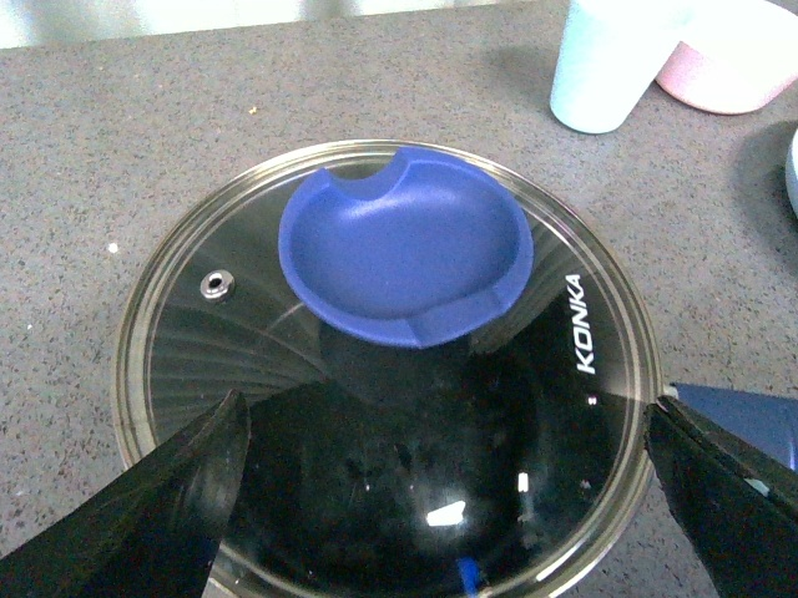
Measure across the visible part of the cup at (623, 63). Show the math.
True size ≈ 6.4 cm
Edge pixels: (559, 49), (658, 72)
Size in the image = √((658 − 559)² + (72 − 49)²) = 102 px
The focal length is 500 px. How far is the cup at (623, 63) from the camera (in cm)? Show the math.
Distance from the camera = focal length × true size / size in the image = 500 × 6.4 / 102 = 31.4 cm
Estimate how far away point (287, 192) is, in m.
0.187
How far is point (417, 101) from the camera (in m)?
0.367
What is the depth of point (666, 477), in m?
0.093
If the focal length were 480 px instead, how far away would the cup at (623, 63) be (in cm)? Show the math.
Distance from the camera = focal length × true size / size in the image = 480 × 6.4 / 102 = 30.1 cm
